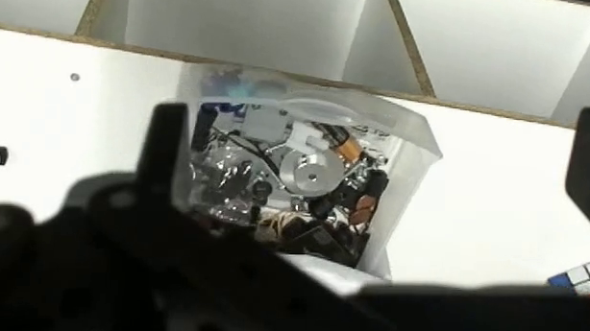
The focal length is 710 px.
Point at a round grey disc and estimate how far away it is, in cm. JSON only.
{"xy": [310, 171], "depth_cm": 47.5}
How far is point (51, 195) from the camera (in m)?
0.66
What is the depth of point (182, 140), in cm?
13.9
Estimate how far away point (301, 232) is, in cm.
50.6
